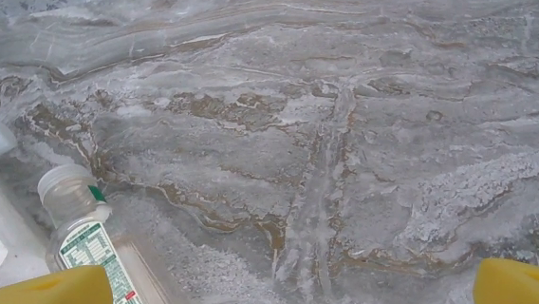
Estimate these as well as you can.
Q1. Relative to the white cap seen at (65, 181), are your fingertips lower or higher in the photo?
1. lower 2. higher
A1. 1

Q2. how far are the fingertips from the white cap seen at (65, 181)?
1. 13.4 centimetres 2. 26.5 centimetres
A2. 2

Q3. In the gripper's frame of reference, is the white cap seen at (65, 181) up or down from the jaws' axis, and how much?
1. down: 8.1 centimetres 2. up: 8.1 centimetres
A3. 1

